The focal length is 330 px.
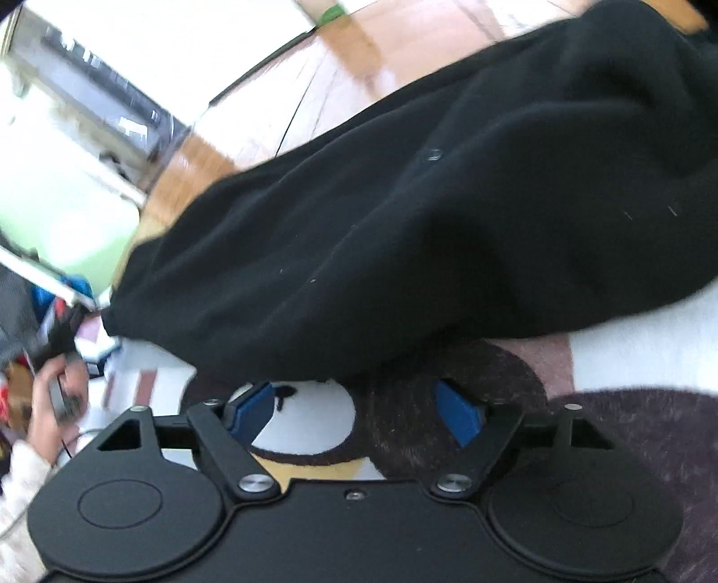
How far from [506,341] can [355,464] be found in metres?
0.100

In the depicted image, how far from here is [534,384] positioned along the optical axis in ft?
0.431

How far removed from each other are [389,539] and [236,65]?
5.249 feet

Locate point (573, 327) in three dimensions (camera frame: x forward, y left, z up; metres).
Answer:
(0.127, -0.100, -0.008)

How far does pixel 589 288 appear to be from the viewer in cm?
11.8

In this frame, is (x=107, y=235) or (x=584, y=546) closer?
(x=584, y=546)

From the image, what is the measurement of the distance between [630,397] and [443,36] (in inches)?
17.53

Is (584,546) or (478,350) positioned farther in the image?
(478,350)

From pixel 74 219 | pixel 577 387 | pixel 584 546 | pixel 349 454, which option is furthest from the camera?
pixel 74 219

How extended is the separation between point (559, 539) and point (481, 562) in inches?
0.55

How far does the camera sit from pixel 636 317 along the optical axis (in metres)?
0.110

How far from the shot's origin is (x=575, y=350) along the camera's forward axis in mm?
125

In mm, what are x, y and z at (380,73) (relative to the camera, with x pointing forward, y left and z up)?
(356, -38, 305)

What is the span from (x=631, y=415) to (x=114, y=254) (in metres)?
1.311

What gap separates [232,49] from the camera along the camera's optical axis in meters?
1.023

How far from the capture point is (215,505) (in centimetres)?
4.9

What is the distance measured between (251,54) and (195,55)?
276 mm

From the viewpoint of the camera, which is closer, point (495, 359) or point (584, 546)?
point (584, 546)

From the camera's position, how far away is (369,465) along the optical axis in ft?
0.524

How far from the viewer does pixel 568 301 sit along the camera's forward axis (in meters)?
0.124

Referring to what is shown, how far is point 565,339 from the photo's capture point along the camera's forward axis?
0.425ft

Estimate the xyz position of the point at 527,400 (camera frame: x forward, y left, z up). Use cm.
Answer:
(13.0, -7.8, -4.0)

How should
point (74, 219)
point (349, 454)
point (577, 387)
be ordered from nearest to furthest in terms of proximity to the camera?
1. point (577, 387)
2. point (349, 454)
3. point (74, 219)
